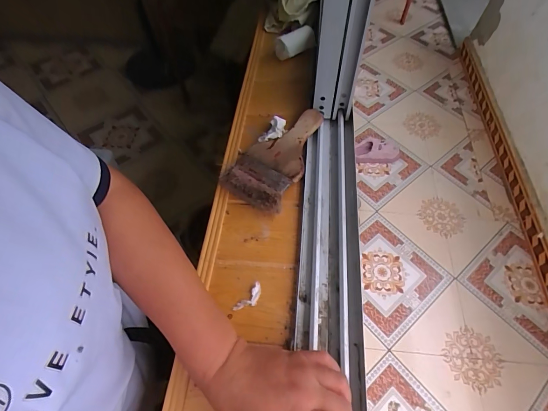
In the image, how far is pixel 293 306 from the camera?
14.67 inches

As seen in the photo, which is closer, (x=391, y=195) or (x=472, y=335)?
(x=472, y=335)

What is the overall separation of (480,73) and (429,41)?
0.513m

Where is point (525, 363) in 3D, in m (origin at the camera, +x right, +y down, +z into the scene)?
(0.882, 0.553, 1.109)

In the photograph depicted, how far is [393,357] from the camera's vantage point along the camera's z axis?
1136mm

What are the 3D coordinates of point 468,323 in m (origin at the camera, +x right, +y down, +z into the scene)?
(0.729, 0.440, 1.189)

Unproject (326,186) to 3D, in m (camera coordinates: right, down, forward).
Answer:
(0.077, -0.028, 0.469)

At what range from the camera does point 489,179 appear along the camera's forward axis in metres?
1.521

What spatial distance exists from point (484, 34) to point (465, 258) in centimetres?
136.3

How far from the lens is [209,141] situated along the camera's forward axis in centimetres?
175.9

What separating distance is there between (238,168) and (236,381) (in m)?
0.278

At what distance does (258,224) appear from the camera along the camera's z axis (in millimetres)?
433

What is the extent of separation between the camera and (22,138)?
20.5 centimetres

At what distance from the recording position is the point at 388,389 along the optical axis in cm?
108.8

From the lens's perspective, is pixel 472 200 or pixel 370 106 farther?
pixel 370 106

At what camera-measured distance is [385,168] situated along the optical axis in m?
1.582

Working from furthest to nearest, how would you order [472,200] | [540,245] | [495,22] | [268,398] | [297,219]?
[495,22] → [472,200] → [540,245] → [297,219] → [268,398]

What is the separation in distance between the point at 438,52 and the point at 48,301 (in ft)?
8.400

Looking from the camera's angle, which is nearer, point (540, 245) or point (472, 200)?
point (540, 245)

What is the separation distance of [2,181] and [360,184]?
1477mm

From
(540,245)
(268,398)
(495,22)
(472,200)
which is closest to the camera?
(268,398)

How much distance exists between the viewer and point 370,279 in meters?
1.297

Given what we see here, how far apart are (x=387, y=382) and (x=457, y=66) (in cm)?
182.7
